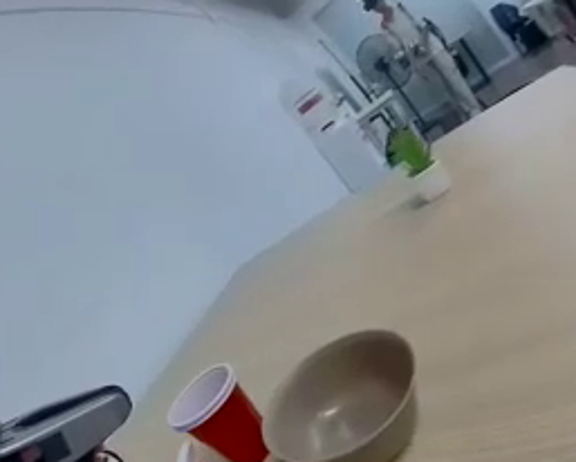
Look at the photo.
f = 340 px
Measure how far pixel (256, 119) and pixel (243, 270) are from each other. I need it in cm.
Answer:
Roughly 132.0 cm.
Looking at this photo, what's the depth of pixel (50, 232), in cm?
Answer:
Roughly 72.8 cm.
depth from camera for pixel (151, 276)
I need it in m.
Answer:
Roughly 0.888 m.
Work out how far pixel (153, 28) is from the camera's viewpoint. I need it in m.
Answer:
Roughly 1.900 m.
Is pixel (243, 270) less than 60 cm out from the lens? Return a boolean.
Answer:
False
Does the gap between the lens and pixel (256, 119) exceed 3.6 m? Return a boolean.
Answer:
False
